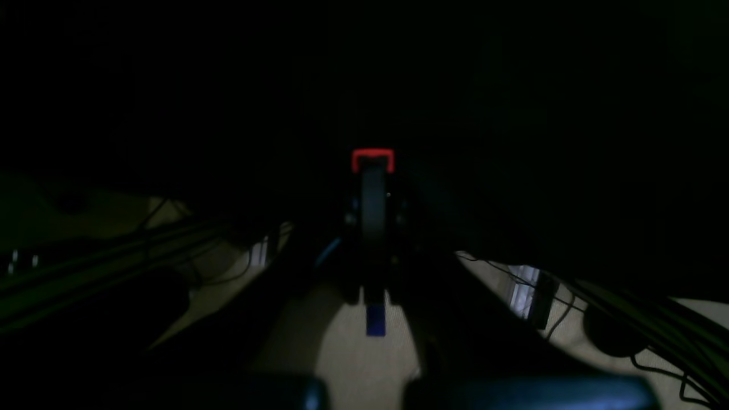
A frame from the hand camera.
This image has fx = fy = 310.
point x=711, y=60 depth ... 19.5 centimetres.
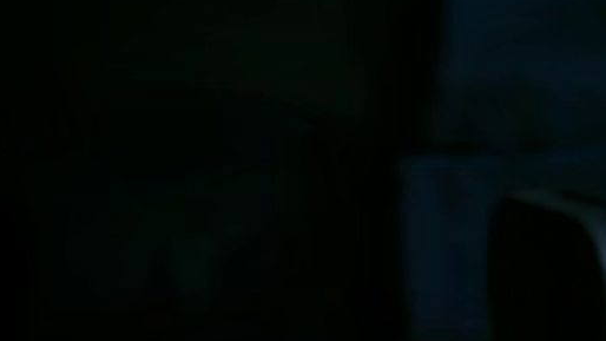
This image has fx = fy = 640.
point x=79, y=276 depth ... 19.3 centimetres.
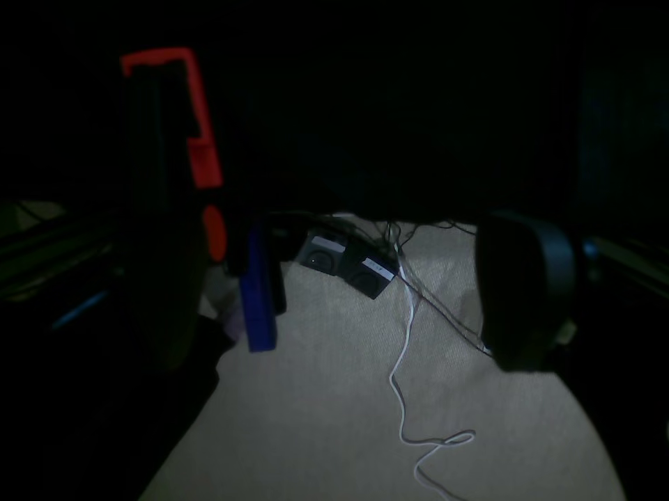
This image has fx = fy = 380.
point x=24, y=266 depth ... 49.2 centimetres.
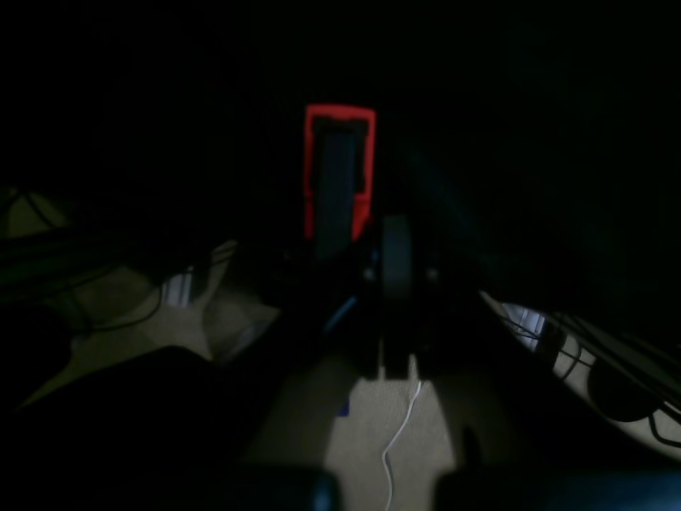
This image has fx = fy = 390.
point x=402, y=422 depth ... 99.3 centimetres.
